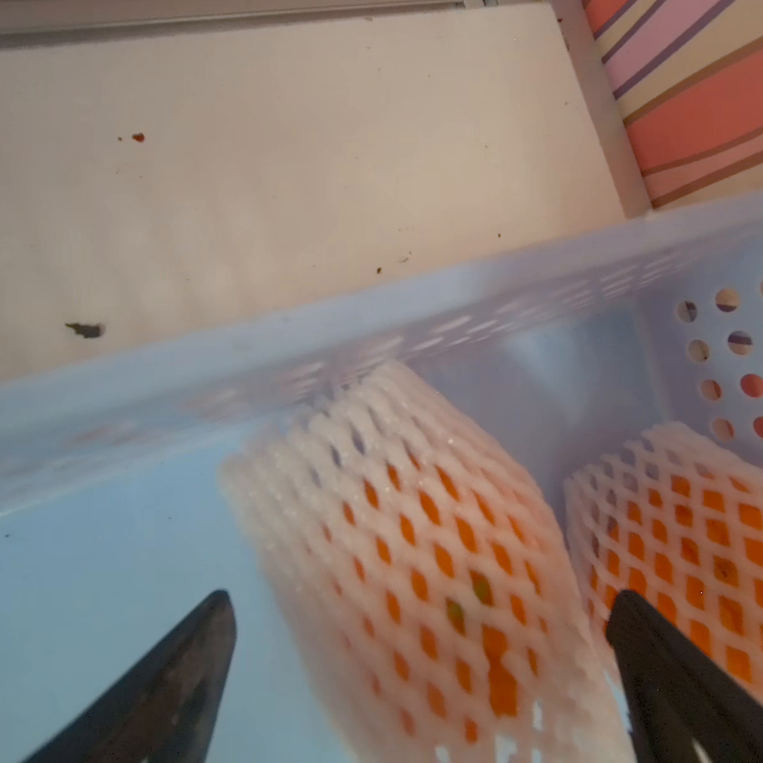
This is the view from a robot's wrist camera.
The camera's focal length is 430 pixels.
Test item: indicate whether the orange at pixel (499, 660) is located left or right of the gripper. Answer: Right.
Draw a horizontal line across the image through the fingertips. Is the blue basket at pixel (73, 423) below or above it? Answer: Above.
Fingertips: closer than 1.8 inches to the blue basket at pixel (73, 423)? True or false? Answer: False.
